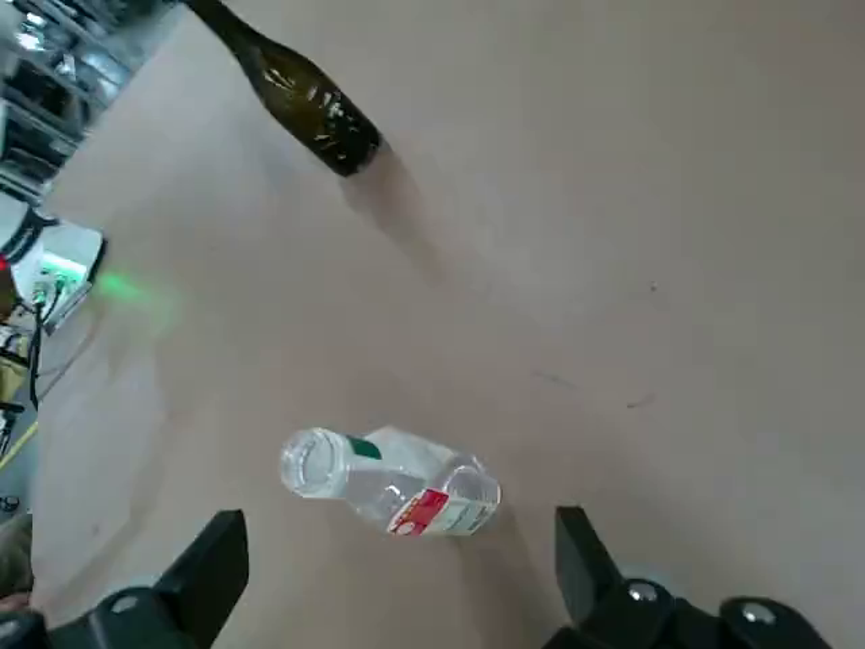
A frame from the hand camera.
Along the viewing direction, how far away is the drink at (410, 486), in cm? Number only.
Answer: 32.3
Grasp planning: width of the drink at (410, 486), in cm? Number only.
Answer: 6.3
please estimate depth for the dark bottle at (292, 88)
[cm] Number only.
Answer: 62.4
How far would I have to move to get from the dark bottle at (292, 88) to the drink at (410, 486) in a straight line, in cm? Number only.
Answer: 51.2
